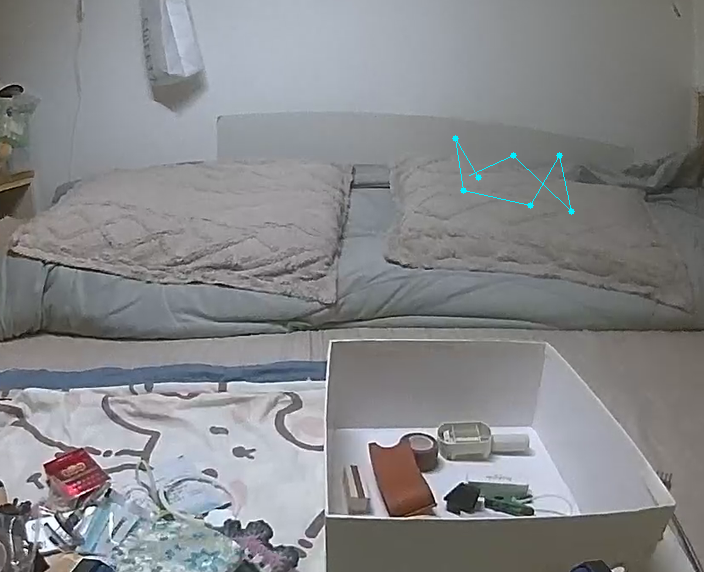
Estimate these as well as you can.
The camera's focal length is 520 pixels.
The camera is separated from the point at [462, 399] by 622 mm.
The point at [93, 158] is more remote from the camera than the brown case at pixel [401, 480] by 840 mm.
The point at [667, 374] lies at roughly 778 mm from the camera.
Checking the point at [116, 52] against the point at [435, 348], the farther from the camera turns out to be the point at [116, 52].
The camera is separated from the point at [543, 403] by 594 mm.
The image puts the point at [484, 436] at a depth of 568 mm.
